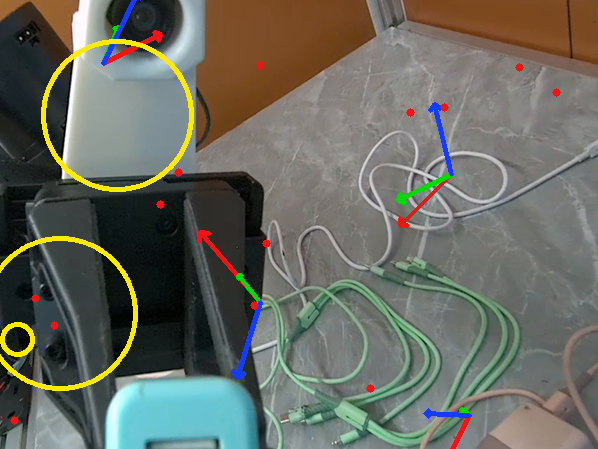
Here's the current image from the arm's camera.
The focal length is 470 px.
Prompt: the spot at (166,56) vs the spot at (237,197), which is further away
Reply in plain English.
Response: Probably the spot at (237,197).

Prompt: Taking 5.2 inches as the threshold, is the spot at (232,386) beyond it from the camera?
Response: nope

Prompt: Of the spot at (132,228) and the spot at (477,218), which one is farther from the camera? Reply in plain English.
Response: The spot at (477,218) is the farther one.

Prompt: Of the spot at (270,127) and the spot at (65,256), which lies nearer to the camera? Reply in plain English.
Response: That would be the spot at (65,256).

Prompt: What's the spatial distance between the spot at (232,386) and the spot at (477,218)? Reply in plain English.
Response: Roughly 17.7 inches in a straight line.

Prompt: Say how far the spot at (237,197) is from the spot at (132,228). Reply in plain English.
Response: I get 1.5 inches.

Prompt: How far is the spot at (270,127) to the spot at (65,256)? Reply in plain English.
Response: It comes to 26.3 inches.

